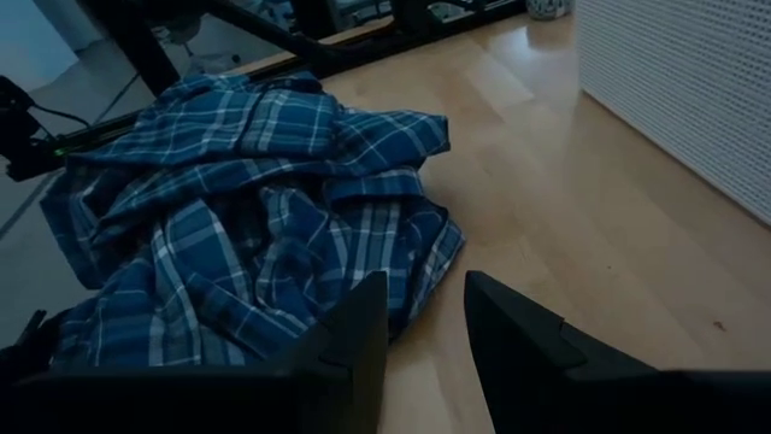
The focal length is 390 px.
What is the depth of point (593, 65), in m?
0.381
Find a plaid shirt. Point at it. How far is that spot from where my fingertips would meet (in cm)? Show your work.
Where the fingertips would meet: at (424, 286), depth: about 10.9 cm
Plaid shirt: at (241, 217), depth: about 25.4 cm
Ahead = object depth - fingertip depth = 25.4 - 10.9 = 14.5 cm
Right of the fingertips: about -10.5 cm
Down from the fingertips: about -2.0 cm
Total distance = sqrt(ahead^2 + right^2 + down^2) = sqrt(14.5^2 + (-10.5)^2 + (-2.0)^2) = 18.0 cm
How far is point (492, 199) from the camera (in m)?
0.340
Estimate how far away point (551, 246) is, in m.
0.288
